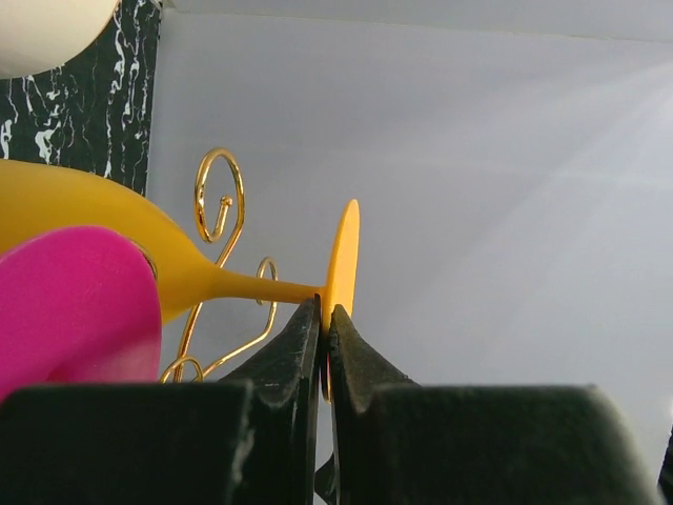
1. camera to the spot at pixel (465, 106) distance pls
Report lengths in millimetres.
Roughly 716 millimetres from the viewpoint.
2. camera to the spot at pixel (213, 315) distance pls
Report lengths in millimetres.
Roughly 772 millimetres from the viewpoint.
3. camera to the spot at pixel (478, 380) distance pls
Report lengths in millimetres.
Roughly 711 millimetres from the viewpoint.
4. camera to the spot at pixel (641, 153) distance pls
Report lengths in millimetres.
Roughly 683 millimetres from the viewpoint.
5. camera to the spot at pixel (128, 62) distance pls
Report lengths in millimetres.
Roughly 646 millimetres from the viewpoint.
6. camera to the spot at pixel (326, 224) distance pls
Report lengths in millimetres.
Roughly 738 millimetres from the viewpoint.
